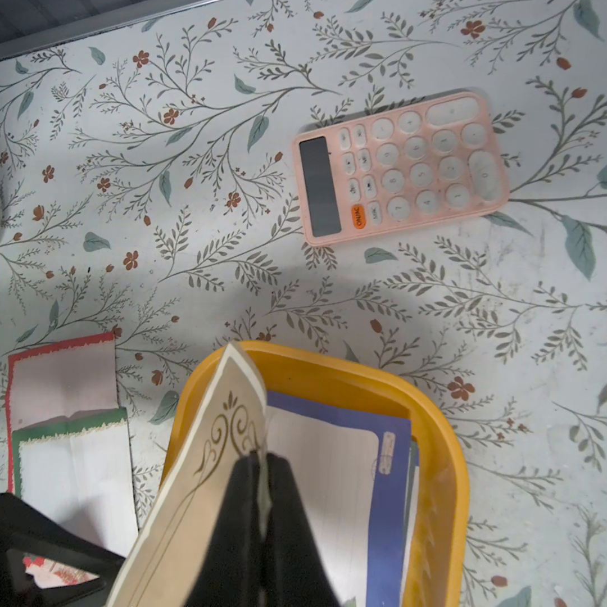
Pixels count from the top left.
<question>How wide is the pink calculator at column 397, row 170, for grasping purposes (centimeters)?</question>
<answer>8.6 centimeters.</answer>
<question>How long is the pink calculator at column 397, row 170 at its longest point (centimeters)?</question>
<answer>14.2 centimeters.</answer>
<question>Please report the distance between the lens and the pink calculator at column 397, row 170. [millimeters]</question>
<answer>277 millimeters.</answer>
